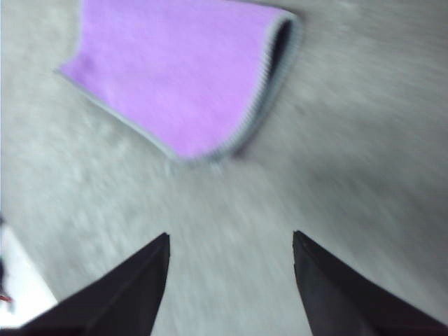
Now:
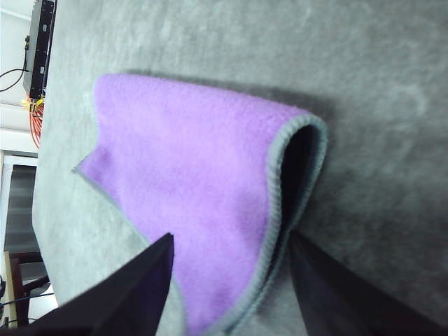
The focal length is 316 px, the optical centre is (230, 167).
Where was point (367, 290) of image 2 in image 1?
on the gripper
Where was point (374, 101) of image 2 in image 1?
[331, 12]
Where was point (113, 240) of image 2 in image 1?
[87, 140]
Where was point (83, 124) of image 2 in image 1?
[49, 39]
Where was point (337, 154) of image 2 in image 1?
[304, 45]
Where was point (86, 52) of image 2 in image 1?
out of view
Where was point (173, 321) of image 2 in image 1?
[157, 186]
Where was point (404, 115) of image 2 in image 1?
[346, 19]
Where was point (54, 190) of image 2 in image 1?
out of view
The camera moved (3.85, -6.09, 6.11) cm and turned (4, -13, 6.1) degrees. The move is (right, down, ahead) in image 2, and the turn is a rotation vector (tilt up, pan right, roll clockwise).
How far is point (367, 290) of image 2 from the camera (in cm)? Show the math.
Same point in image 1: it moves with the camera, so can't triangulate
Depth by eye ~ 8.2 cm
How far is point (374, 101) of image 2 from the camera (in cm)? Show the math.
Same point in image 1: (331, 12)
Lens distortion: small
Without the rotation = (331, 12) rotated by (-4, 13, -6.1) degrees = (394, 11)
Parallax in y = 11 - 101 = -90 px
Pixels from centre = 11 - 167 = -156 px
Depth = (focal length * move down - pixels from centre * move ahead) / parallax = (316 * (-6.09) - (-156) * 6.11) / (-90) = (-1924.44 - (-953.16)) / (-90) = -971.28 / (-90) = 10.8 cm
